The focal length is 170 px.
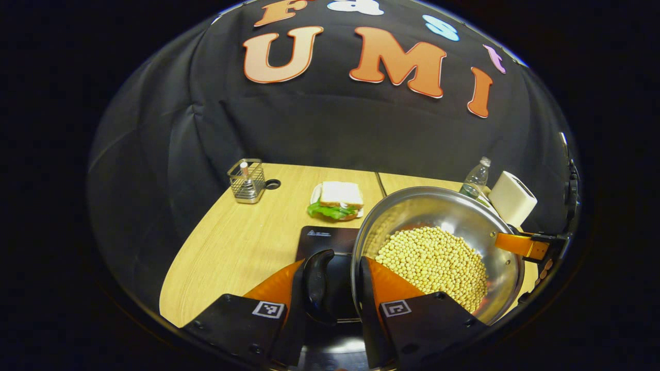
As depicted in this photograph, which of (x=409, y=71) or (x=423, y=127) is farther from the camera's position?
(x=423, y=127)

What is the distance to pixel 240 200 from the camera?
0.43 meters

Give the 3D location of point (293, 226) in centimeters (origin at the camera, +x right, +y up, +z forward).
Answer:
(-8.7, -10.8, 37.5)

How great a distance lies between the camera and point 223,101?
0.50 metres

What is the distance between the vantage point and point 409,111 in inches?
18.53

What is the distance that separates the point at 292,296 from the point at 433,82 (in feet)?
2.28

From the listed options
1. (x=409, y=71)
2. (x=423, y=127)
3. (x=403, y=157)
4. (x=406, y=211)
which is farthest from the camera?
(x=403, y=157)

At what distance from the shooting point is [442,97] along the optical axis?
409 millimetres

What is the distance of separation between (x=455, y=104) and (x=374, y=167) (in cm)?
46.3

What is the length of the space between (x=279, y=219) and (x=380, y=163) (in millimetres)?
445

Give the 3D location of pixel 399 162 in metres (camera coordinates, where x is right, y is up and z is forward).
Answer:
(0.278, 0.113, 0.608)

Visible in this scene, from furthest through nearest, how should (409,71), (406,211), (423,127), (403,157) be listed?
1. (403,157)
2. (423,127)
3. (409,71)
4. (406,211)

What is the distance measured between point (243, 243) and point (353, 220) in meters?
0.27

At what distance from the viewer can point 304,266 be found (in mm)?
117

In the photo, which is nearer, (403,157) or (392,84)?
(392,84)

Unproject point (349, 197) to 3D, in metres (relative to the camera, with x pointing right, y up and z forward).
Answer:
(0.050, -0.031, 0.414)

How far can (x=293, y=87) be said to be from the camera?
18.09 inches

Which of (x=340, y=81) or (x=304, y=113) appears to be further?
(x=304, y=113)

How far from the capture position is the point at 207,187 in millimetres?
583

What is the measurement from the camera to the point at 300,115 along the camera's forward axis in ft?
1.73

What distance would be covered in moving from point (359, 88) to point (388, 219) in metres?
0.48

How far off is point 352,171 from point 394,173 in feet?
0.60

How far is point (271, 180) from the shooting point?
0.53 meters
